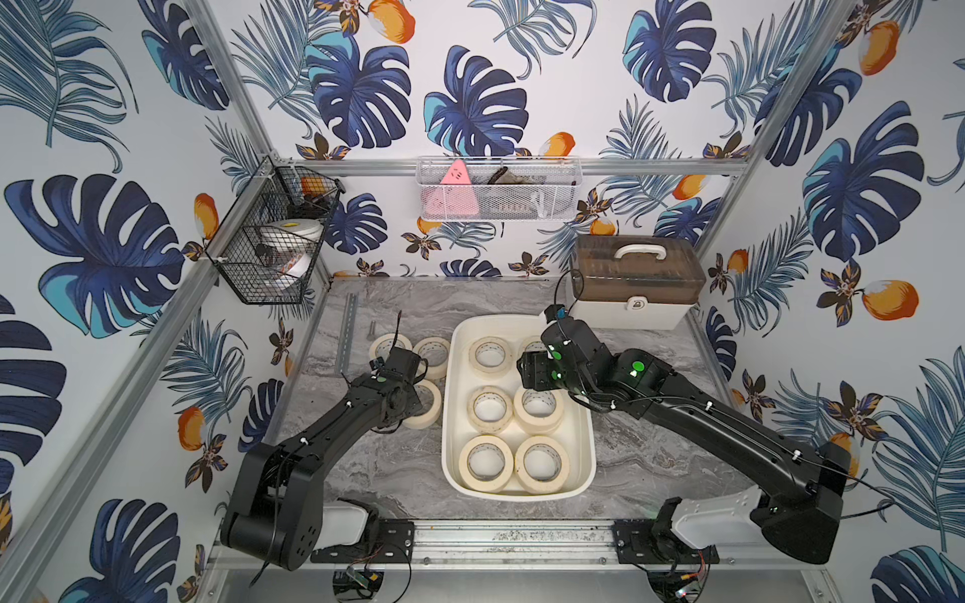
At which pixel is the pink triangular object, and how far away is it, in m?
(455, 196), 0.886 m
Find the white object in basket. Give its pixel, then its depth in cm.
(284, 243), 82.2 cm
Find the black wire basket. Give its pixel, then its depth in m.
(268, 244), 0.824 m
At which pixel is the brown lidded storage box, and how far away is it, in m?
(639, 282), 0.970 m
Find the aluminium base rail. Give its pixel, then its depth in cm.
(467, 543), 76.8 cm
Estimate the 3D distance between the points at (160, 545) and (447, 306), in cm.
80.4
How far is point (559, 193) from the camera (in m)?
0.96
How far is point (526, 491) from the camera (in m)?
0.78
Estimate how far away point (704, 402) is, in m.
0.46
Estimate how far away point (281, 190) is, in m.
0.96
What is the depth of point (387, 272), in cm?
126.6
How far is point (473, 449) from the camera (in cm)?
81.3
